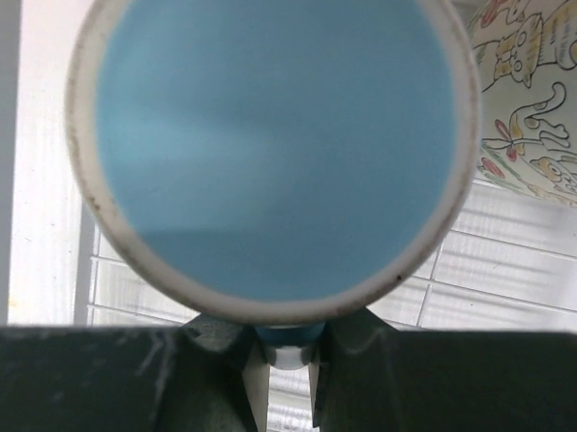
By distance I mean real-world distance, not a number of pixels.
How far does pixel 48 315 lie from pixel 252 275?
0.238m

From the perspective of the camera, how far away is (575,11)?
85mm

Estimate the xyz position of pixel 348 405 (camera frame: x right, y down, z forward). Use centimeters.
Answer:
(0.9, 3.0, 5.9)

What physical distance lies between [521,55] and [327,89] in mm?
78

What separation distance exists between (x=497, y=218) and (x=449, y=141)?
182mm

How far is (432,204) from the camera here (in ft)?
0.212

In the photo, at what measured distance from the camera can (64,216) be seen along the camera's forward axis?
0.230m

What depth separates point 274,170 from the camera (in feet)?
0.214

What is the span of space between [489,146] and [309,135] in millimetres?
105

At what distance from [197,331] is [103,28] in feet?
0.189

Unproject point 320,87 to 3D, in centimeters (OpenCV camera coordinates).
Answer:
(0.6, -2.2, 6.4)

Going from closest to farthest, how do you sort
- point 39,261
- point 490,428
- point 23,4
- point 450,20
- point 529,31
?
point 490,428
point 450,20
point 529,31
point 23,4
point 39,261

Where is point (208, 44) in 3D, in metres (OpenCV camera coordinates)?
(-0.013, -0.029, 0.063)

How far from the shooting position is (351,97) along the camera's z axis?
0.209ft

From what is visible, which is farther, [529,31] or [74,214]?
[74,214]

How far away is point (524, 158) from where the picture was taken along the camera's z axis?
0.121 meters

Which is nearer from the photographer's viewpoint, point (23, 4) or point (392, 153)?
point (392, 153)

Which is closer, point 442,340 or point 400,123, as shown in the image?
point 442,340

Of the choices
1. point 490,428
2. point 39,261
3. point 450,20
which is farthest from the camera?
point 39,261

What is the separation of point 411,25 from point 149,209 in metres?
0.054

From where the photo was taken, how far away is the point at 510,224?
0.719 feet

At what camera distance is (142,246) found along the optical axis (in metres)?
0.066

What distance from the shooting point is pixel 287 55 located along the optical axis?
63mm
